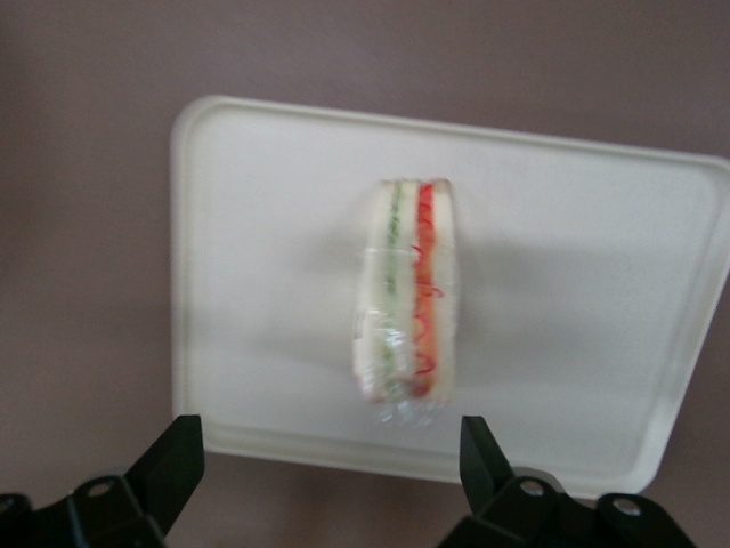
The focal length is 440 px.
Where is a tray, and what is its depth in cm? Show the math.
Pixel: (594, 246)
Edges: (173, 269), (704, 334)
Apparent size = sqrt((704 - 173)^2 + (334 - 269)^2) = 535 px
Actual size ≈ 38.5 cm
Depth = focal length * actual size / apparent size = 440 * 38.5 / 535 = 31.7 cm
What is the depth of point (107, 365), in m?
0.348
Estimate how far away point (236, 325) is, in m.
0.330
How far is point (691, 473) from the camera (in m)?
0.346
